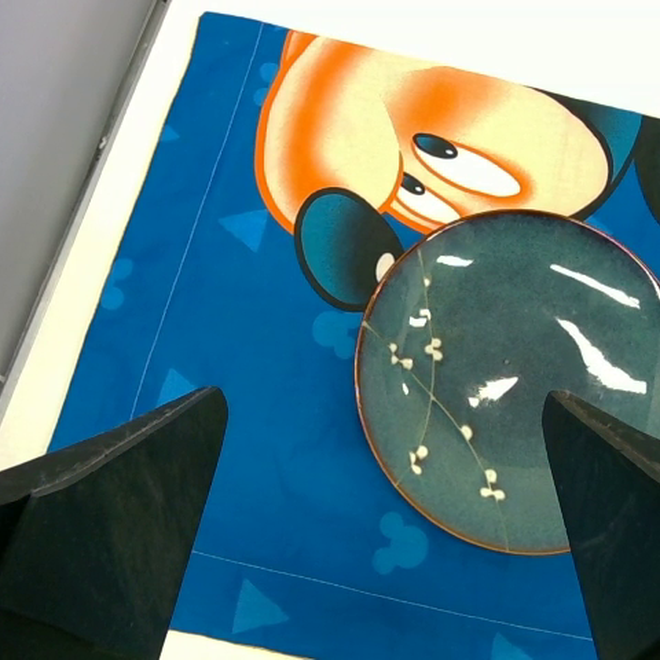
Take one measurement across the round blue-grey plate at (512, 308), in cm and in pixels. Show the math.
Actual span ~ 21.2 cm
Opposite edges: (393, 481), (644, 265)
Apparent span = sqrt((644 - 393)**2 + (481 - 265)**2) = 331 px
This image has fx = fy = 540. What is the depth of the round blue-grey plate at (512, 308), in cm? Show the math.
Distance = focal length * actual span / apparent span = 540 * 21.2 / 331 = 34.6 cm
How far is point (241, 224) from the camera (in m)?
0.364
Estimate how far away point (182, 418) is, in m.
0.122
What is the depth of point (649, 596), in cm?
8.6
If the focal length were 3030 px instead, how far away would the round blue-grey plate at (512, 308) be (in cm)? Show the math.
Distance = focal length * actual span / apparent span = 3030 * 21.2 / 331 = 194.1 cm
